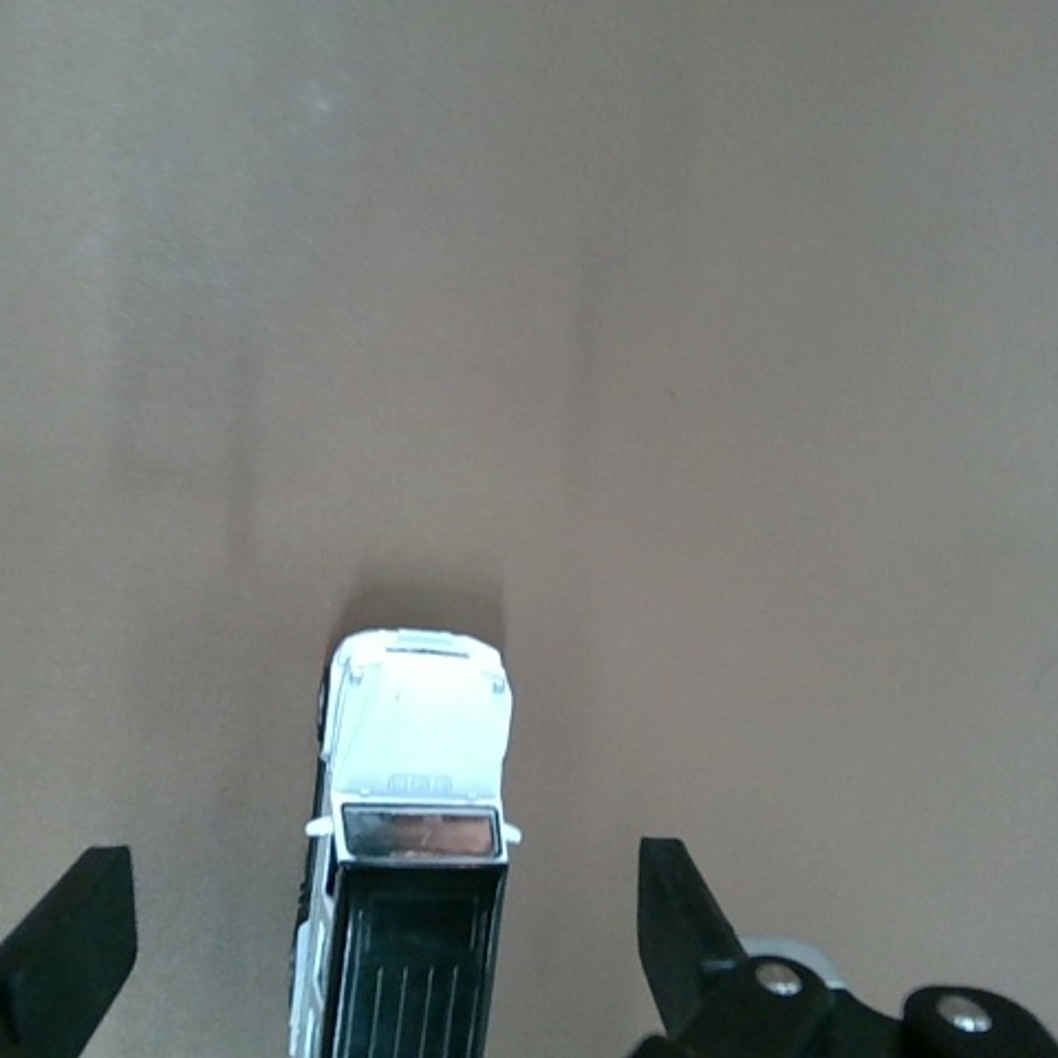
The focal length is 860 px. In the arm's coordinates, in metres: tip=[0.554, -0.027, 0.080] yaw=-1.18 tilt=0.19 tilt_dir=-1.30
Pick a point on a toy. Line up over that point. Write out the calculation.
Toy: pixel (413, 860)
Going straight down, the gripper lands at: (364, 756)
Error right in the picture: about 0.010 m
Error up in the picture: about -0.023 m
Picture right, in the arm's axes = (cos(yaw), sin(yaw)) = (cos(-1.18), sin(-1.18)) = (0.381, -0.925)
Picture up, in the arm's axes = (-sin(yaw), cos(yaw)) = (0.925, 0.381)
Move = error right * picture right + error up * picture up = 0.010 * (0.381, -0.925) + (-0.023) * (0.925, 0.381) = (-0.017, -0.018) m
New position = tip + move = (0.554, -0.027) + (-0.017, -0.018) = (0.537, -0.045) m
Length of the move = sqrt((-0.017)^2 + (-0.018)^2) = 0.025 m
Lined up to begin with (within 0.02 m)? 0.025 >= 0.02, so no
